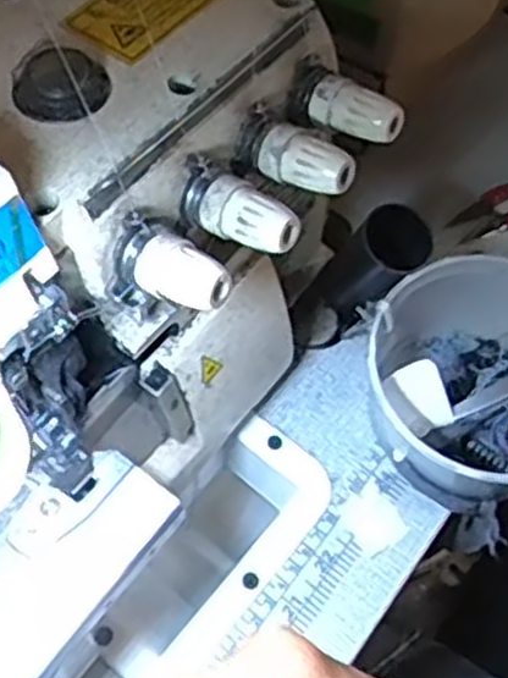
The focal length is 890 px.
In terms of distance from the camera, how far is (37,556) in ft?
1.104

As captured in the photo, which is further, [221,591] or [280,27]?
[221,591]

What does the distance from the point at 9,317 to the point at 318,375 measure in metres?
0.225

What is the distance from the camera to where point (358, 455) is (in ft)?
1.525

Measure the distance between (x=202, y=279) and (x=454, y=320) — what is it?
0.213 meters

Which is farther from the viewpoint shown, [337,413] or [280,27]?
[337,413]

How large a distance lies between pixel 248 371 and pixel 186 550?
13.7 cm

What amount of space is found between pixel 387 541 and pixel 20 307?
236mm

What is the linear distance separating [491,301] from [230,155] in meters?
0.187

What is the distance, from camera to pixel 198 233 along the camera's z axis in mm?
338

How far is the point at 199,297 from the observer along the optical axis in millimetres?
310

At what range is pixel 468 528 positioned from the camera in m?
0.477

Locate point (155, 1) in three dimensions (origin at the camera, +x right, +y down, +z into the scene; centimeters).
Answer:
(-3.9, -13.5, 34.6)

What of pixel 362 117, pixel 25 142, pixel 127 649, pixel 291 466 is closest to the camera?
pixel 25 142

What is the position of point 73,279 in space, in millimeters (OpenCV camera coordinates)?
(-65, -22, 324)

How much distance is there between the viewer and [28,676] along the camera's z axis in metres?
0.326

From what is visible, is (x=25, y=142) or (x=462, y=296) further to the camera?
(x=462, y=296)

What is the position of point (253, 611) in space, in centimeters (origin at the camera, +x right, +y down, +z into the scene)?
(0.0, 12.4, 42.6)

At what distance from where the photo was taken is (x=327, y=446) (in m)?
0.465

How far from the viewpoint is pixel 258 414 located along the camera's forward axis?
0.469 meters

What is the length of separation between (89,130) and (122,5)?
69mm

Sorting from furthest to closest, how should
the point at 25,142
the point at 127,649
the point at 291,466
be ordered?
the point at 291,466, the point at 127,649, the point at 25,142

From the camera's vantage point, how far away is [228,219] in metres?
0.323
